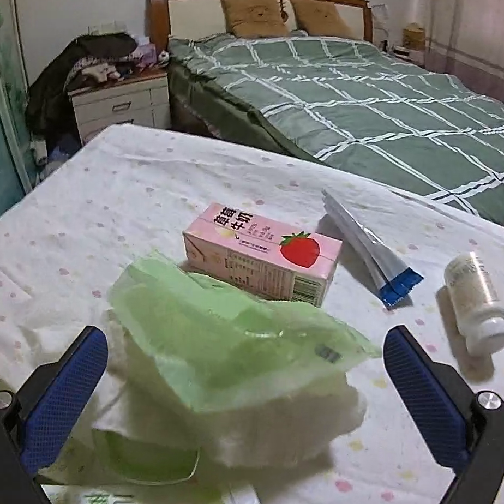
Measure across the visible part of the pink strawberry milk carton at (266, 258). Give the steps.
Physical size ≈ 12.2 cm
Endpoints: (183, 232), (331, 278)
Size in pixels = √((331 - 183)² + (278 - 232)²) = 155 px
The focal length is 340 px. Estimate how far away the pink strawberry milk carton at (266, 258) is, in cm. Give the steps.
Distance = focal length · physical size / size in pixels = 340 · 12.2 / 155 = 26.8 cm
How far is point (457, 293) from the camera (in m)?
0.24
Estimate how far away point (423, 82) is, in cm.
159.0
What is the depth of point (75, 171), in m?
0.42
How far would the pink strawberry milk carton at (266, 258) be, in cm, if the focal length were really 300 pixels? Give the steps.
Distance = focal length · physical size / size in pixels = 300 · 12.2 / 155 = 23.6 cm
